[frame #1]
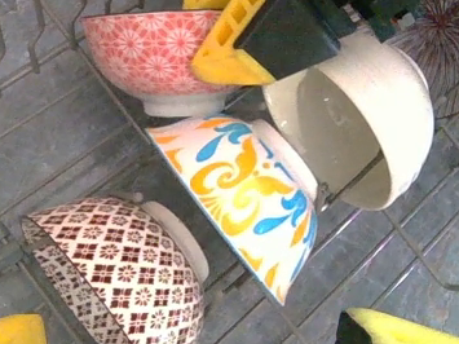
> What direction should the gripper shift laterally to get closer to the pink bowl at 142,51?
left
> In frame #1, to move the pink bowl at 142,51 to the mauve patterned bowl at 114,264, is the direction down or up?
down
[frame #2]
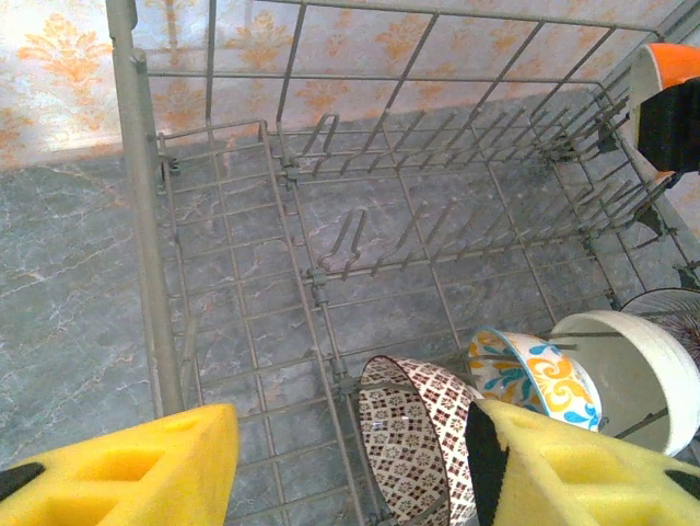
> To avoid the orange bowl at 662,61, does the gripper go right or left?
left
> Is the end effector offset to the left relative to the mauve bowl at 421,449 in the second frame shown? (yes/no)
yes
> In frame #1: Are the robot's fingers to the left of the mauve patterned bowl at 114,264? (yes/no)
no
